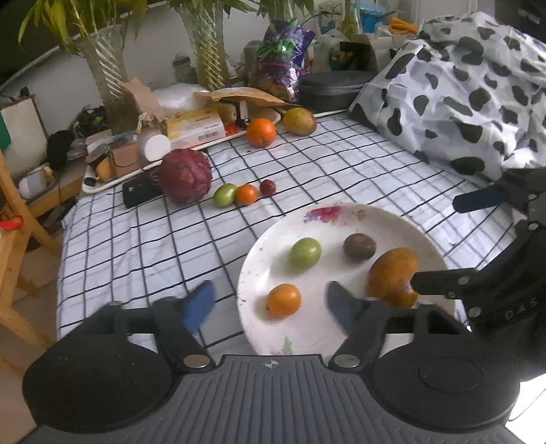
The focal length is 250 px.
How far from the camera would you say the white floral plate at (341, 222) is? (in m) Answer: Around 0.278 m.
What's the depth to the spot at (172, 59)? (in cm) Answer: That's 81.6 cm.
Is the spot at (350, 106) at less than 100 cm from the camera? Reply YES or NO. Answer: YES
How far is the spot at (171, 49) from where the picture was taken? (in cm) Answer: It's 79.5 cm away.
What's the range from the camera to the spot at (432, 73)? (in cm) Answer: 40.7 cm, roughly.
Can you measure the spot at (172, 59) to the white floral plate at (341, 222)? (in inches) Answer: About 39.2 in, straight-line.
